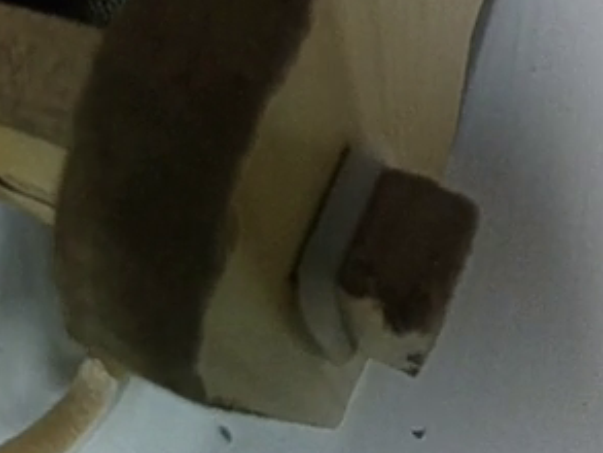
The spot at pixel [540, 169] is it farther from camera than the spot at pixel [62, 427]?
=> yes
What is the distance between the camera and the spot at pixel [509, 246]? Tell me briefly.
=> Roughly 5.5 in.
Please report the distance between the lens and the spot at pixel [324, 439]. Tell me briefly.
=> It's roughly 5.2 in from the lens.
What is the depth value of the spot at pixel [147, 410]? Tell me briefly.
=> Looks like 5.5 in.
What is the true 3D distance from the spot at pixel [550, 23] to the spot at pixel [147, 410]? Tell me briefly.
=> Straight line: 4.9 in.
Say the depth of the spot at pixel [536, 421]. Tell me briefly.
=> Roughly 5.1 in.
Compute the depth of the spot at pixel [550, 23] in camera coordinates. Tell me briefly.
=> 6.0 in, roughly.
